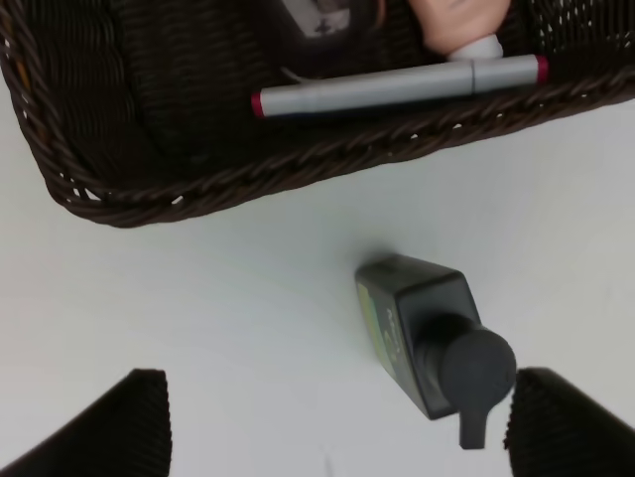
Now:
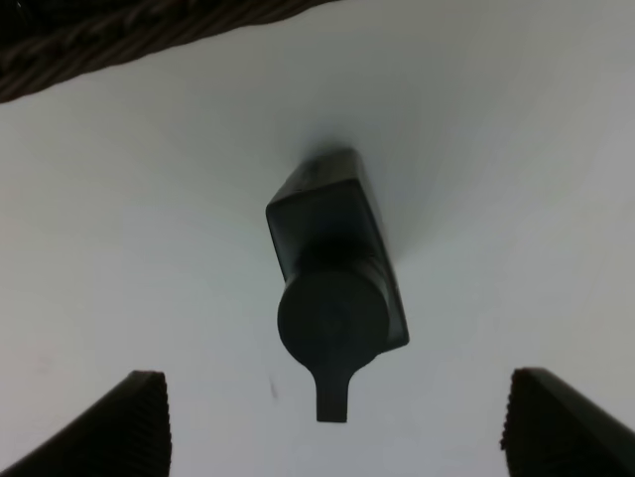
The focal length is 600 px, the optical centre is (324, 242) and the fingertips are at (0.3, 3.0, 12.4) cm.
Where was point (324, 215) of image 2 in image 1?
[439, 299]
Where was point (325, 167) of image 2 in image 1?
[401, 266]
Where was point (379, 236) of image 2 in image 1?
[477, 313]
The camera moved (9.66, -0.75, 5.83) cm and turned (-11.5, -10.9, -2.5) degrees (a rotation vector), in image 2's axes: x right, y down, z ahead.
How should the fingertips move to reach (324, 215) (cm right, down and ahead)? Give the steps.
Same point in image 1: (439, 299)
Lens distortion: small
Corrected for the turn = (439, 299) rotated by (11.5, 10.9, 2.5) degrees = (564, 186)
Shift in x = 564 - 324 = 240 px
Pixels from centre = 564 - 324 = 240 px
Depth = (focal length · move right - pixels from centre · move ahead) / shift = (600 · 9.66 - 240 · 5.83) / 240 = (5796 - 1399.2) / 240 = 4396.8 / 240 = 18.3 cm
Right of the camera = (x - centre x) · depth / focal length = (324 - 324) · 18.3 / 600 = 0.0 cm
Down from the camera = (y - centre y) · depth / focal length = (215 - 242) · 18.3 / 600 = -0.8 cm
From the fingertips = (right, down, depth) - fingertips = (0.0, -0.8, 18.3) - (0.3, 3.0, 12.4) = (-0.3, -3.8, 5.9) cm
Between the fingers? no
